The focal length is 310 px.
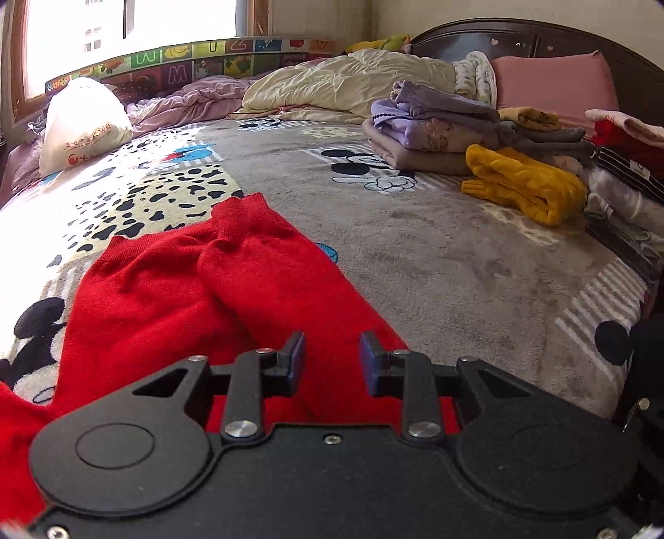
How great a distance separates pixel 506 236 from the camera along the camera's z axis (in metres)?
0.351

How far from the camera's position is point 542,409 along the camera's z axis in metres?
0.057

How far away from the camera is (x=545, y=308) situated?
0.250m

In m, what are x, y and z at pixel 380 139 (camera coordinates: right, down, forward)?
(0.096, -0.266, 0.599)

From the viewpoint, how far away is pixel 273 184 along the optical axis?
1.511ft

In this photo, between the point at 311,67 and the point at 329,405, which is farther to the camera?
the point at 311,67

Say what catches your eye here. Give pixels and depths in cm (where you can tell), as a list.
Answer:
- white bag (83, 125)
- cream duvet (353, 83): 89.8 cm
- patterned bed blanket (457, 257): 31.0 cm
- red knit sweater (174, 286): 23.8 cm
- yellow sweater (523, 187): 38.7 cm

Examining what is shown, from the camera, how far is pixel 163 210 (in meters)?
0.378

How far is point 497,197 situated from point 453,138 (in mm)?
145

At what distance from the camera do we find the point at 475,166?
44.0 cm

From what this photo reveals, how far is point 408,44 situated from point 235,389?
71.90 inches

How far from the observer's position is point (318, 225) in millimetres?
356

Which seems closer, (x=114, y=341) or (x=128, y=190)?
(x=114, y=341)

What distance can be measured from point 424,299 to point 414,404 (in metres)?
0.197

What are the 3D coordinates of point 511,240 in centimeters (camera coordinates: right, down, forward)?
(22.2, -3.3, 34.2)

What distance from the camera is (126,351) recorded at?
175 millimetres

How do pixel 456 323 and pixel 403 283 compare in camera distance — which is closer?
pixel 456 323

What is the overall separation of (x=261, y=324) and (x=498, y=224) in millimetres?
339
